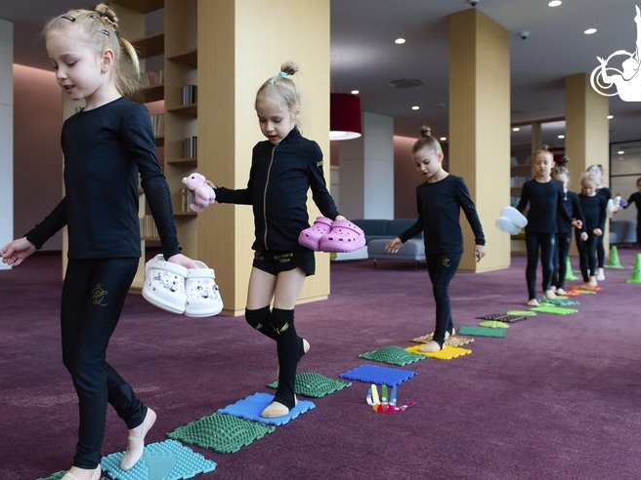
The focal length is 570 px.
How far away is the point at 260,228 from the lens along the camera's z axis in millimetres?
2152

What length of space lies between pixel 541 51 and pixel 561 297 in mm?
6210

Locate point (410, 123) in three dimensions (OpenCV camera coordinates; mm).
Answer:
(2616, -3387, 16595)

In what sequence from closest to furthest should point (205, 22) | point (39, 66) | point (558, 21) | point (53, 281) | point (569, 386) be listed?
point (569, 386) → point (205, 22) → point (53, 281) → point (558, 21) → point (39, 66)

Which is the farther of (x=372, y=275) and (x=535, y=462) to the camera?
(x=372, y=275)

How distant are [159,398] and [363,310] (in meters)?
2.66

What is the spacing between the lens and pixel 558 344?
11.6 ft

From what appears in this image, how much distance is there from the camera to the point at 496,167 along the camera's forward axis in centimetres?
892

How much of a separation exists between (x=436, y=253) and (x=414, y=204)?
16744mm

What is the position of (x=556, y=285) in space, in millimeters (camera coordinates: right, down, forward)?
(2462, 475, 6026)

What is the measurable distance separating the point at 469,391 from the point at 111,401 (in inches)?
61.9

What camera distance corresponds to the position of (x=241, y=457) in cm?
180

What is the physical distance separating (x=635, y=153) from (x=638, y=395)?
1899cm

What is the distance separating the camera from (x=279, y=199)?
2.11 metres

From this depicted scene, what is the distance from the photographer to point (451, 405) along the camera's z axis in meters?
2.34

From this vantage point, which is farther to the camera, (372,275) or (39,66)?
(39,66)

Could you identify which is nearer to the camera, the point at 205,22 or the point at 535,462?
the point at 535,462

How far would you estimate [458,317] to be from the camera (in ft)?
15.0

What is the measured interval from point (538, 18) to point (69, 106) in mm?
6772

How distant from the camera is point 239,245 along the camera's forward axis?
14.7ft

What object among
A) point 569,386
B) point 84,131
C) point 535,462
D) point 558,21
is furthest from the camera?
point 558,21

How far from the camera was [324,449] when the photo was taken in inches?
73.3

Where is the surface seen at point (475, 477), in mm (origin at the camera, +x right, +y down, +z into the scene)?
(448, 689, 1662)
